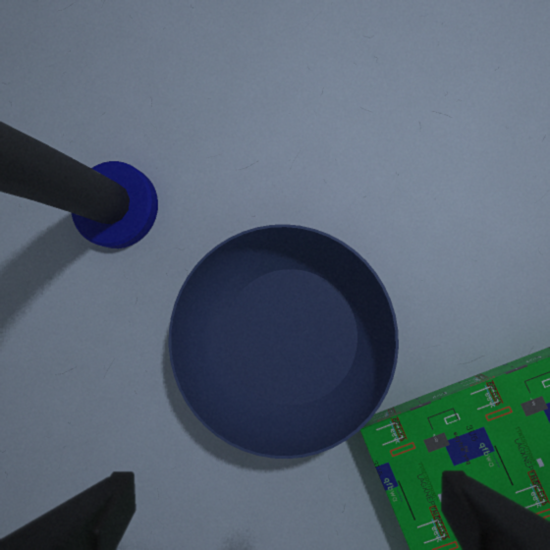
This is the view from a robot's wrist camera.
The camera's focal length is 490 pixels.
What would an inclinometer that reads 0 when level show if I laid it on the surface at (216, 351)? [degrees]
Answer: 40°
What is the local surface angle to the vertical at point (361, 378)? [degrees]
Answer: 43°
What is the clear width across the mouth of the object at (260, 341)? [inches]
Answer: 7.5 inches
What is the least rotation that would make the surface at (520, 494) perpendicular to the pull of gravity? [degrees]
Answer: 0°
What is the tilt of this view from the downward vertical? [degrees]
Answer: 10°
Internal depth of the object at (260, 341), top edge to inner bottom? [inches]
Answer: 2.5 inches
